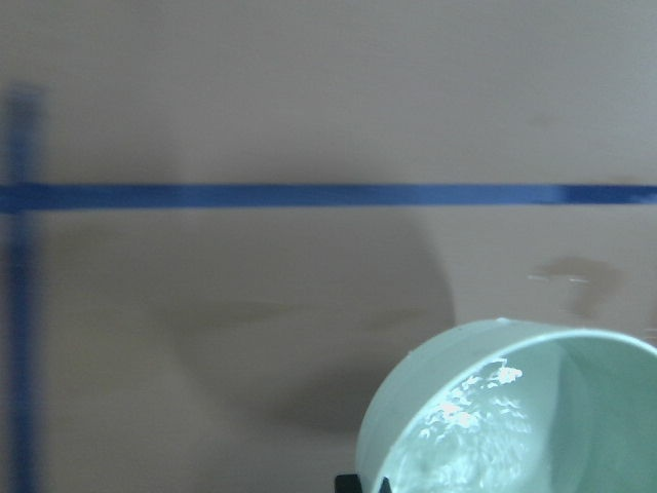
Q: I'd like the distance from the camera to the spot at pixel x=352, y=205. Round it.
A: 20 centimeters
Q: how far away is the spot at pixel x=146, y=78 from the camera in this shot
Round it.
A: 18 centimeters
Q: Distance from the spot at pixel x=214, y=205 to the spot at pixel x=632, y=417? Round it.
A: 18 centimeters
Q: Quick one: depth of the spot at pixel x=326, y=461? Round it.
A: 22 centimeters
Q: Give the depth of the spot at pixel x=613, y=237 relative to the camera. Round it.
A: 24 centimeters
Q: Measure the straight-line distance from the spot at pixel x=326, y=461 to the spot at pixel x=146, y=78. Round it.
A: 18 centimeters
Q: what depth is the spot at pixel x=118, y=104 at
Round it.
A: 18 centimeters
